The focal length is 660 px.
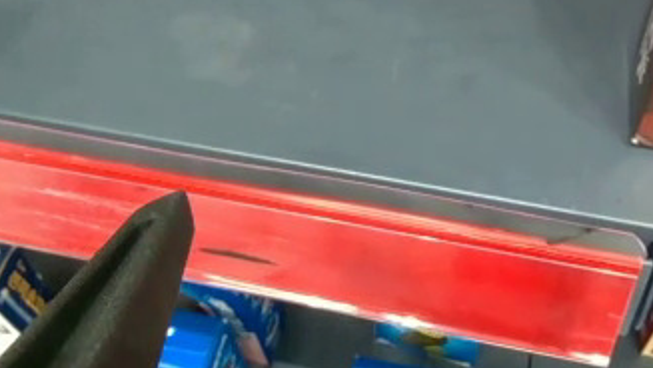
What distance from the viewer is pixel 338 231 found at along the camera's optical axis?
0.665 feet

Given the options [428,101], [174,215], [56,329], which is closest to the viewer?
[56,329]

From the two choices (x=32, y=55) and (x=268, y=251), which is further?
(x=32, y=55)

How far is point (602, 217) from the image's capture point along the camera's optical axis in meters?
0.186

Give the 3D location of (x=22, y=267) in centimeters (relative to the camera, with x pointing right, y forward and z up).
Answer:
(-23.8, 54.1, -6.7)

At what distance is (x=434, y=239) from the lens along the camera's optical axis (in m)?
0.193

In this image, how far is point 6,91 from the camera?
0.822ft

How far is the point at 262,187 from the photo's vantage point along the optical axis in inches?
8.36

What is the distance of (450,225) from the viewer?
19.3cm

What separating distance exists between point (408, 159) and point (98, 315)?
132 mm

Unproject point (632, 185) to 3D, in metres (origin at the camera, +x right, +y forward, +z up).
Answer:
(0.093, 0.191, 0.000)

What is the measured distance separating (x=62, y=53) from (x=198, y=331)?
0.264 m

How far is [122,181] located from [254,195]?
4.6 cm

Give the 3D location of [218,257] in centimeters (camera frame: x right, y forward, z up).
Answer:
(-3.6, 22.5, -2.5)

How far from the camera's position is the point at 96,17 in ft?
0.891

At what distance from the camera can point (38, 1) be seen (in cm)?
28.2

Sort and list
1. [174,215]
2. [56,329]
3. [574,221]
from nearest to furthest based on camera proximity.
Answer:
[56,329] → [174,215] → [574,221]

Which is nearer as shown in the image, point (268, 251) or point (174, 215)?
point (174, 215)

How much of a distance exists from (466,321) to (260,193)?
7.7 cm

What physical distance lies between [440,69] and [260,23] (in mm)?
73

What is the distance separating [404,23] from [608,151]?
91 millimetres

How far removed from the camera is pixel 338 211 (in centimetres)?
20.1

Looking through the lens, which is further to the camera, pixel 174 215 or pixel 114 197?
pixel 114 197
